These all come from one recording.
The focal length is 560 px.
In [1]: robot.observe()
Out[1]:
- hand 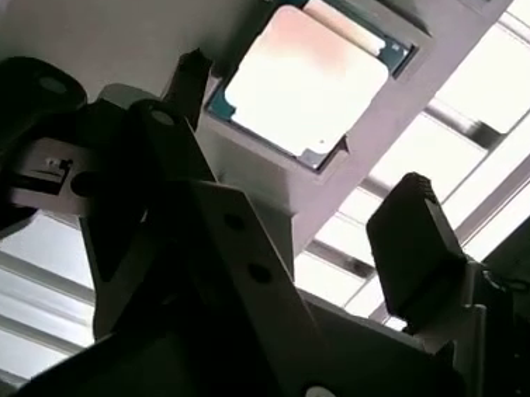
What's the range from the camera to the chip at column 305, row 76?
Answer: The estimated depth of the chip at column 305, row 76 from the camera is 177 mm.
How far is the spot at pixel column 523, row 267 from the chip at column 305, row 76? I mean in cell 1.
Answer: The chip at column 305, row 76 lies at a distance from the spot at pixel column 523, row 267 of about 1308 mm.
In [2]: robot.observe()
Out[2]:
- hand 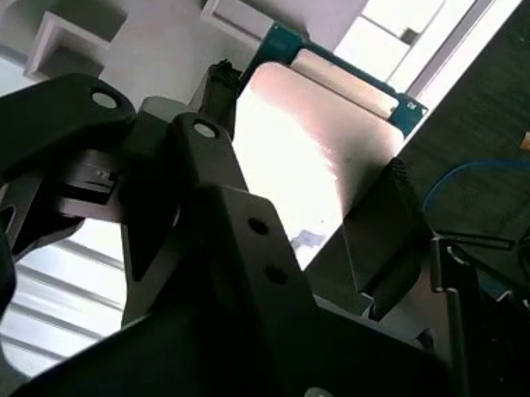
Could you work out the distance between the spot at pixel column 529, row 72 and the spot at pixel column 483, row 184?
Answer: The direct distance between the spot at pixel column 529, row 72 and the spot at pixel column 483, row 184 works out to 292 mm.
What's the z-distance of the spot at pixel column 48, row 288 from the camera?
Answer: In this image, the depth of the spot at pixel column 48, row 288 is roughly 421 mm.
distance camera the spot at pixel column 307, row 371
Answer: The spot at pixel column 307, row 371 is at a depth of 70 mm.
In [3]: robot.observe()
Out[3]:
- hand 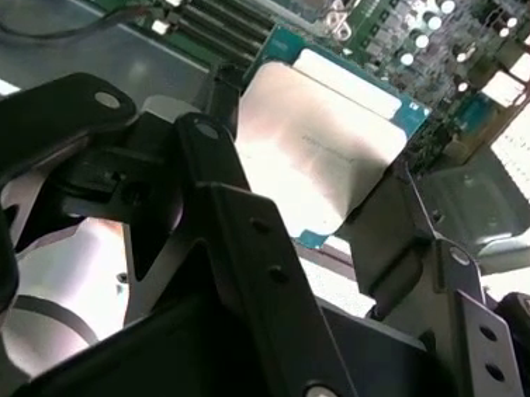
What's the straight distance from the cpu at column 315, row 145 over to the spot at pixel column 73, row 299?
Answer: The vector from the cpu at column 315, row 145 to the spot at pixel column 73, row 299 has a length of 301 mm.
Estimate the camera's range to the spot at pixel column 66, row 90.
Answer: From where the picture was taken, the spot at pixel column 66, row 90 is about 105 mm away.
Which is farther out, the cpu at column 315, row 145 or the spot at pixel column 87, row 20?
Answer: Ranking the cpu at column 315, row 145 and the spot at pixel column 87, row 20 by depth, the farther comes out as the spot at pixel column 87, row 20.
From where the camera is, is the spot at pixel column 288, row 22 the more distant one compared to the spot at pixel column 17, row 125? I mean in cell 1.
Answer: Yes
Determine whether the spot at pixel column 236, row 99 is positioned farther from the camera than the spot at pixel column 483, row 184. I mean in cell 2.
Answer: No
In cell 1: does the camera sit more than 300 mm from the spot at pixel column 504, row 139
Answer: No
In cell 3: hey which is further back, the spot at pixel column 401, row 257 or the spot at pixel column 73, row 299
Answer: As for the spot at pixel column 401, row 257 and the spot at pixel column 73, row 299, the farther away is the spot at pixel column 73, row 299.
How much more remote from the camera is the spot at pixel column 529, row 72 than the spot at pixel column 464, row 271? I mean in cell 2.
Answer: Taking the spot at pixel column 464, row 271 as the reference, the spot at pixel column 529, row 72 is farther away by 1070 mm.
